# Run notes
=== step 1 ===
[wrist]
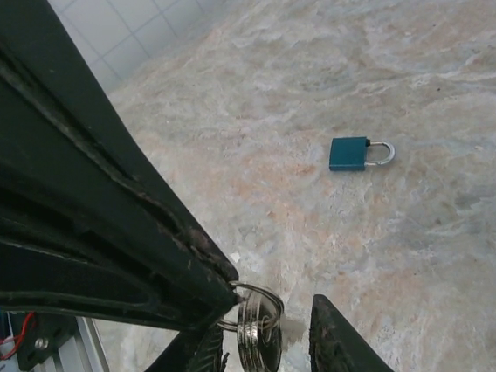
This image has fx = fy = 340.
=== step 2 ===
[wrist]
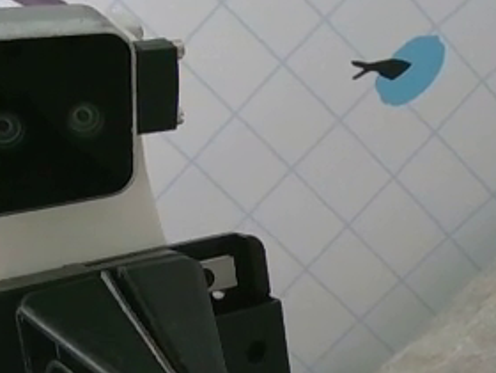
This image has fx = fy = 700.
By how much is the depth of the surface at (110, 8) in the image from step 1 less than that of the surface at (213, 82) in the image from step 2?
4.4 inches.
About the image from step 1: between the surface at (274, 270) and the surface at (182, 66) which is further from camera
The surface at (182, 66).
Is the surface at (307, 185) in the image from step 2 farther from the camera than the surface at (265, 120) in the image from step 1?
Yes.
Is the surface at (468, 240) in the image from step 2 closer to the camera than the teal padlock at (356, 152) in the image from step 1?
No.
